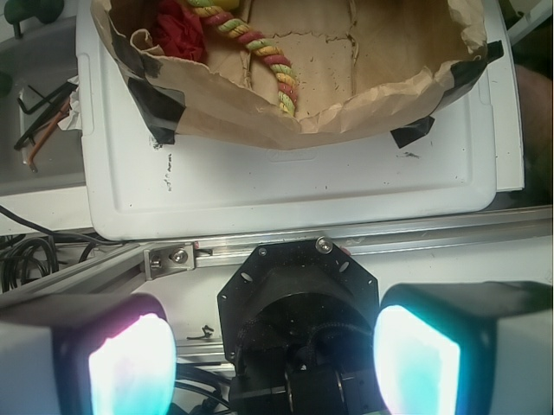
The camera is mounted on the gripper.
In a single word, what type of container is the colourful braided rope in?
Bag
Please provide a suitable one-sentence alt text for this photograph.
A robot's gripper points towards an open paper bag resting on a white plastic surface.
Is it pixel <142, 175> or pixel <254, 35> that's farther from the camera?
pixel <142, 175>
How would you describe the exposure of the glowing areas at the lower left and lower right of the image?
Overexposed, with blown-out highlights
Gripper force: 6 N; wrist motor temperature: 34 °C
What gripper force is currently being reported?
6 N
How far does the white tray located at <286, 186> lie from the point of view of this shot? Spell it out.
twenty-nine centimetres
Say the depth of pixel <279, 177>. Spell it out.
twenty-nine centimetres
